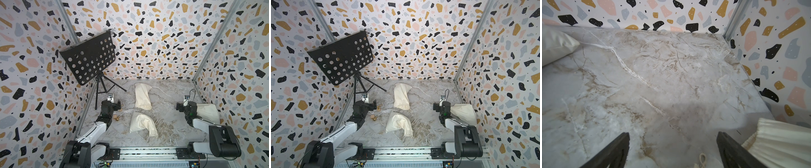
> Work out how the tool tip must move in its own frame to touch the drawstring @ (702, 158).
right 4.6 cm, down 8.7 cm and forward 2.6 cm
